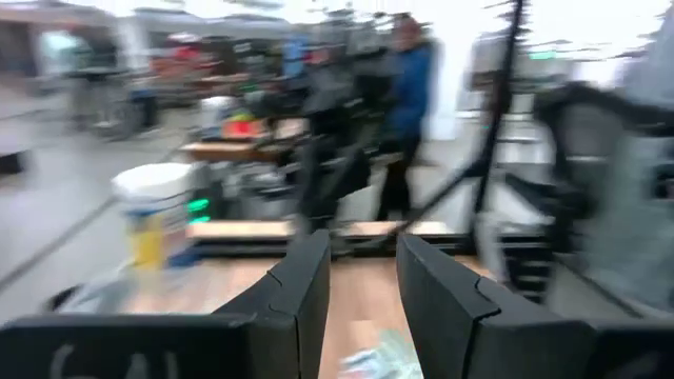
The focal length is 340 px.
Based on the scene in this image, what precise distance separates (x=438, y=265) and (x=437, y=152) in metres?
4.891

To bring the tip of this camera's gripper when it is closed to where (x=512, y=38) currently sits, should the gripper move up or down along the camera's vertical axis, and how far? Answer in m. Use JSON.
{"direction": "up", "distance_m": 0.307}

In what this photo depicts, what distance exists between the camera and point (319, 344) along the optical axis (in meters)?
0.086

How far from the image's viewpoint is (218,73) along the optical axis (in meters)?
5.128

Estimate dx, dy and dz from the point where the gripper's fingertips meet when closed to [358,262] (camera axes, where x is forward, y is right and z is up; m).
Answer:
(0.649, 0.033, -0.137)

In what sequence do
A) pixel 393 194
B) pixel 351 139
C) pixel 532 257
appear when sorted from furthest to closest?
pixel 393 194, pixel 532 257, pixel 351 139

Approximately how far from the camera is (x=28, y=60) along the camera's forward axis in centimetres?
475.8

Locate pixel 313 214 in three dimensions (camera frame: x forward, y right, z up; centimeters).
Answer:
(72.9, -5.5, -4.6)

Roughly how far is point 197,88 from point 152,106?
730mm

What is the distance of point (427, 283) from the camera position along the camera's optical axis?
0.081 m

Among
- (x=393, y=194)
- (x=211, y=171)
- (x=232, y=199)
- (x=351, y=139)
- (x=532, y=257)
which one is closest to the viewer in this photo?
(x=351, y=139)

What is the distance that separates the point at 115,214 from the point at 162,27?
3.425 meters

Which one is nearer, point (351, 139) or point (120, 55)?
point (351, 139)

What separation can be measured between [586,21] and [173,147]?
5.006m

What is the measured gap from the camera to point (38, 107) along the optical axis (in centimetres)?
499.5

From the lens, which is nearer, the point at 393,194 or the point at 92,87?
the point at 393,194

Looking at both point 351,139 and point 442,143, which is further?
point 442,143

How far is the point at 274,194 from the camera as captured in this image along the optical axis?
283.1cm

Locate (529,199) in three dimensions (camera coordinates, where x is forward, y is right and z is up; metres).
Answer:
(2.360, 1.325, -0.049)

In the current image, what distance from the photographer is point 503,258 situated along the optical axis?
812 millimetres

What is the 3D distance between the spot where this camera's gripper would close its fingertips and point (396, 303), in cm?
56.2

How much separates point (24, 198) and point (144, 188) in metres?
3.362

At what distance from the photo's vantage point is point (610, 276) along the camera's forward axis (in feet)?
7.224

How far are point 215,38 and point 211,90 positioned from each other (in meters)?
0.742

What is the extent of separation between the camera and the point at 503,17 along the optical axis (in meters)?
0.640

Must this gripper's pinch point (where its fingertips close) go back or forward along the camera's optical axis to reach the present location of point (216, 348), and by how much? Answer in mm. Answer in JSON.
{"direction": "back", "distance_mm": 75}

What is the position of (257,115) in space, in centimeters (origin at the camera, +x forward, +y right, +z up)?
(190.9, -45.7, 43.3)
